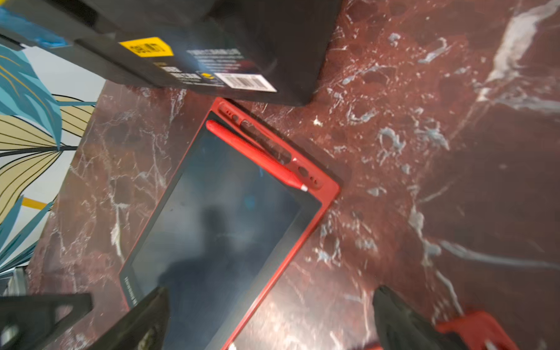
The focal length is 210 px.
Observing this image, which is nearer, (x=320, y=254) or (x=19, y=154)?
(x=320, y=254)

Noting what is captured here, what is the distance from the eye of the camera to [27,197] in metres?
0.38

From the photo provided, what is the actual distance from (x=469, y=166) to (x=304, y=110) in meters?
0.10

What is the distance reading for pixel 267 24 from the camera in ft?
0.31

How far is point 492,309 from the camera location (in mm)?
99

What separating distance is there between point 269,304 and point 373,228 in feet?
0.28

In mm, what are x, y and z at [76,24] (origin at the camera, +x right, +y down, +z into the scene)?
(-107, -74, 105)

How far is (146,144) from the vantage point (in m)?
0.25

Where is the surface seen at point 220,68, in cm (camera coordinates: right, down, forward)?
(-3.8, -6.3, 13.2)

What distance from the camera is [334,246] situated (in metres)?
0.13

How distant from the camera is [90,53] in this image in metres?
0.19

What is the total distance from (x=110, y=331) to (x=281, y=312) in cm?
10.1

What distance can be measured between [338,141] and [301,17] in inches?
2.78

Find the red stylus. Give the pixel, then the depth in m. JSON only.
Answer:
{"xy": [257, 154], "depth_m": 0.164}

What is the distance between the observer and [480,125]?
11.2 cm

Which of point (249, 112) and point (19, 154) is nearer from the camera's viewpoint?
point (249, 112)

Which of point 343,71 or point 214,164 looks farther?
point 214,164

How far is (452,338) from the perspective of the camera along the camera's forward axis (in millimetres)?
100
